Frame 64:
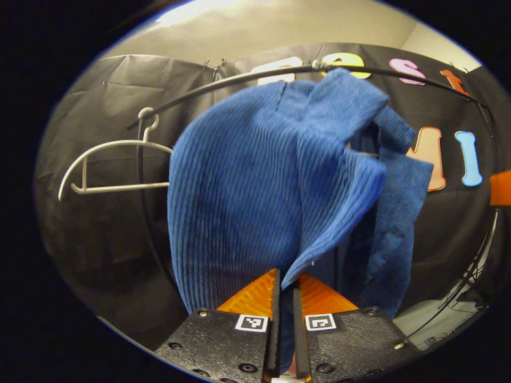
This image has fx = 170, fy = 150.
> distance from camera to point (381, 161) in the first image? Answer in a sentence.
The camera is 7.2 inches from point (381, 161) in the first image.
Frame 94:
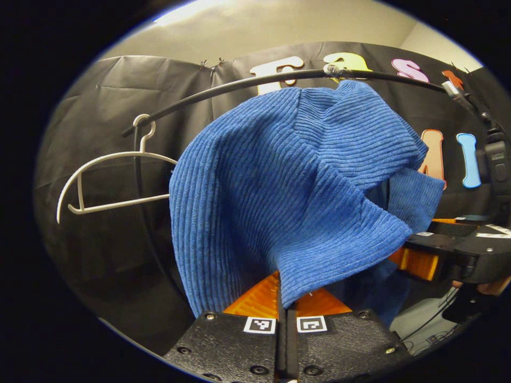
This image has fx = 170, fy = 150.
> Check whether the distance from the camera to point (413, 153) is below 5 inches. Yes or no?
yes
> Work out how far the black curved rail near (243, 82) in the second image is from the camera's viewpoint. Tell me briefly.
Maybe 8.0 inches.
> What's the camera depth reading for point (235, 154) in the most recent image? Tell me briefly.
Somewhere near 3.9 inches.
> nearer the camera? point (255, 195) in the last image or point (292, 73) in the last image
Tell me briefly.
Point (255, 195) in the last image.
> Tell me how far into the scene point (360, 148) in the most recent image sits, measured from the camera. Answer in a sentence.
Its depth is about 3.5 inches.
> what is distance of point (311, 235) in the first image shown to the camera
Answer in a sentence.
The camera is 3.8 inches from point (311, 235) in the first image shown.
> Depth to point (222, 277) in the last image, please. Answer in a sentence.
Point (222, 277) in the last image sits about 3.6 inches away.
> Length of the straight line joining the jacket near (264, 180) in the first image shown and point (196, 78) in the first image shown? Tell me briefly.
Around 44.2 inches, point to point.
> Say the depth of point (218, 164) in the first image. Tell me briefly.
Somewhere near 4.3 inches.
